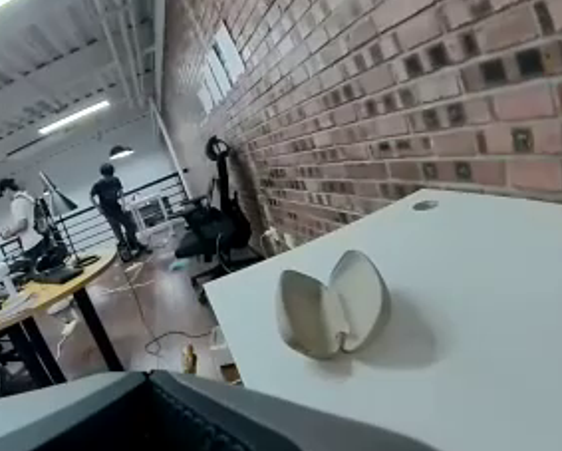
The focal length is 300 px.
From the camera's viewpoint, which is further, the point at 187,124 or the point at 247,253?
the point at 187,124

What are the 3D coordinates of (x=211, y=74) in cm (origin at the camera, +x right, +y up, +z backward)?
(-40.3, 101.7, -188.5)

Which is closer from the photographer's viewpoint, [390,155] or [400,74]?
[400,74]

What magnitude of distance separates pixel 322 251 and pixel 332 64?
59.2 cm

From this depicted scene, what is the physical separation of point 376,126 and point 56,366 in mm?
1884

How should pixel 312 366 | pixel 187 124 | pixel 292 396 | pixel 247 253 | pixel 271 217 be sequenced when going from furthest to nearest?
1. pixel 187 124
2. pixel 247 253
3. pixel 271 217
4. pixel 312 366
5. pixel 292 396

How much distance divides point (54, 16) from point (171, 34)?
123.0 centimetres

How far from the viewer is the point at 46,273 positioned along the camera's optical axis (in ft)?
3.510

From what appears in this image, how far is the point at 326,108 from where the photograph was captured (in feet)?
3.399

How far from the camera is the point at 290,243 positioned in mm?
1866

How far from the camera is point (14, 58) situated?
212.6 centimetres

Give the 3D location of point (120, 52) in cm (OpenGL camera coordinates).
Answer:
(-167.7, 204.9, -283.5)

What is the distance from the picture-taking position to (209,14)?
1.453 m

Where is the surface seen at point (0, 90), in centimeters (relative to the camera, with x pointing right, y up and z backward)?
(-327.1, 179.3, -242.5)

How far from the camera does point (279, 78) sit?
3.948 ft

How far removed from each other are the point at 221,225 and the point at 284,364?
6.049 ft

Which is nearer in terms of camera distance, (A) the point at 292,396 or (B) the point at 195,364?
(A) the point at 292,396

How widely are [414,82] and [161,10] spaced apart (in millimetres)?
2523

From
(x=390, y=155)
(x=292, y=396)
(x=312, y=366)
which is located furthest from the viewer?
(x=390, y=155)

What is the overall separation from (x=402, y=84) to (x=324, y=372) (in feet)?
2.202

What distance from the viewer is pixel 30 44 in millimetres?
2123

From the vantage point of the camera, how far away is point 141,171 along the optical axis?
13.211ft

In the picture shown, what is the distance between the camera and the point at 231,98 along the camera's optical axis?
1.781m
